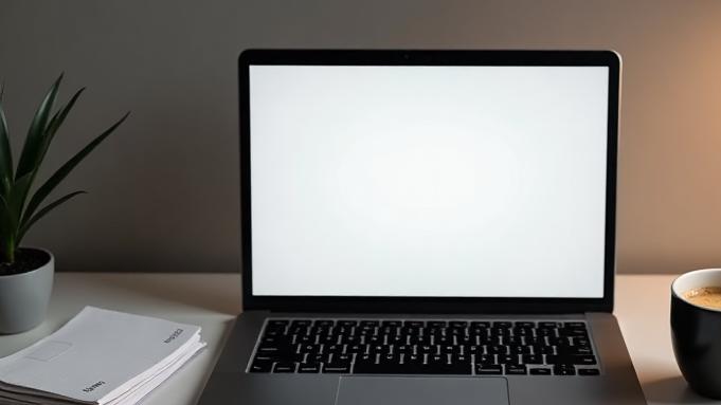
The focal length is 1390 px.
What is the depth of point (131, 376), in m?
1.05
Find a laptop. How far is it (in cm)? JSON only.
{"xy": [427, 250], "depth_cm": 116.3}
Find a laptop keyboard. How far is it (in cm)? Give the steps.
Pixel: (424, 348)
Endpoints: (258, 345), (592, 348)
Size in the image = √((592 − 258)² + (348 − 345)²) = 334 px
Actual size ≈ 26.6 cm
Distance = focal length × actual size ÷ size in the image = 1390 × 26.6 ÷ 334 = 110.7 cm
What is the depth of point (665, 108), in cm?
122.2
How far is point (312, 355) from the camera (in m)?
1.10
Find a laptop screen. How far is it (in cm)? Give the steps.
Pixel: (427, 182)
Endpoints: (249, 176), (605, 182)
Size in the image = √((605 − 249)² + (182 − 176)²) = 356 px
Actual size ≈ 29.4 cm
Distance = focal length × actual size ÷ size in the image = 1390 × 29.4 ÷ 356 = 114.8 cm
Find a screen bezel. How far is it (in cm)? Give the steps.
Pixel: (426, 302)
Endpoints: (241, 188), (616, 172)
Size in the image = √((616 − 241)² + (188 − 172)²) = 375 px
Actual size ≈ 30.8 cm
Distance = focal length × actual size ÷ size in the image = 1390 × 30.8 ÷ 375 = 114.2 cm
